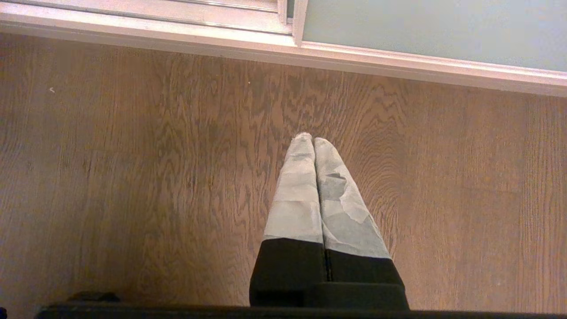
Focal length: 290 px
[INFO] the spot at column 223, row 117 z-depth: 0.604 metres.
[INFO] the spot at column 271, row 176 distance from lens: 0.601 metres.
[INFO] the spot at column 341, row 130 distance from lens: 0.613 metres.
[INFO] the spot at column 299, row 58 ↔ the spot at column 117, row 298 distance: 0.599 metres.
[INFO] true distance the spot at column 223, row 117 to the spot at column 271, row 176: 0.161 metres.
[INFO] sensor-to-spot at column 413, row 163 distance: 0.620 metres.
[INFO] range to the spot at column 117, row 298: 0.554 metres.
